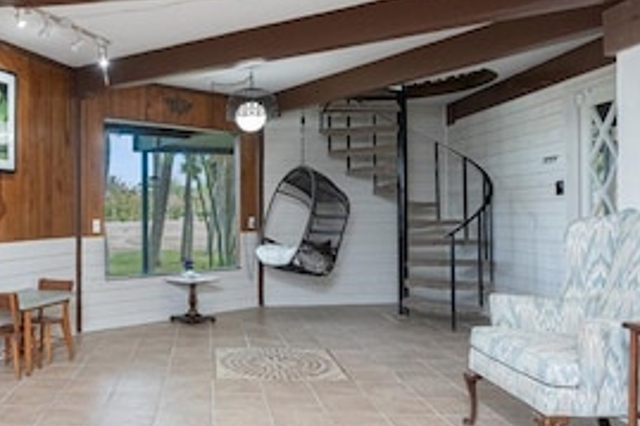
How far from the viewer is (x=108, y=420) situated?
3.27m

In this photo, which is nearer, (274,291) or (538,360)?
(538,360)

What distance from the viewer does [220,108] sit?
22.8 ft

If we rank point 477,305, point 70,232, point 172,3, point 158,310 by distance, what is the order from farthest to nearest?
1. point 477,305
2. point 158,310
3. point 70,232
4. point 172,3

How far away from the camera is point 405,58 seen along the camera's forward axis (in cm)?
547

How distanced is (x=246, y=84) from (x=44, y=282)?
10.2 ft

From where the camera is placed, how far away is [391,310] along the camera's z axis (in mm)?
7525

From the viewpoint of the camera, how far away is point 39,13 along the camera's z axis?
3.63 m

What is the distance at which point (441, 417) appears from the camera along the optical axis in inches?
148

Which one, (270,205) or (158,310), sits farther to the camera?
(270,205)

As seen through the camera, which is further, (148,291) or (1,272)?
(148,291)

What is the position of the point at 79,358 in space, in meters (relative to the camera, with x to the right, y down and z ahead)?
(-1.96, 1.19, 4.56)

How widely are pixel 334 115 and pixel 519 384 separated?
4933 millimetres

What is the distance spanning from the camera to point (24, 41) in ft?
14.4

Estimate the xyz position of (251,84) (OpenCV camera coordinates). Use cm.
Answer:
(-81, -140, 651)

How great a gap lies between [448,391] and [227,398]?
1470 mm

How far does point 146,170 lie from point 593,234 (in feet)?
13.7

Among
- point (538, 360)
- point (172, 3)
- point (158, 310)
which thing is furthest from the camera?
point (158, 310)

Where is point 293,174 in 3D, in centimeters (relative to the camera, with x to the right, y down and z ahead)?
(-41, -47, 751)

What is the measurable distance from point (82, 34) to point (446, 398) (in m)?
3.57

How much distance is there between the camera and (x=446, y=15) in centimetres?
389

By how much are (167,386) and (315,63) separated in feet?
10.7

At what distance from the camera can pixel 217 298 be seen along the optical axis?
686cm
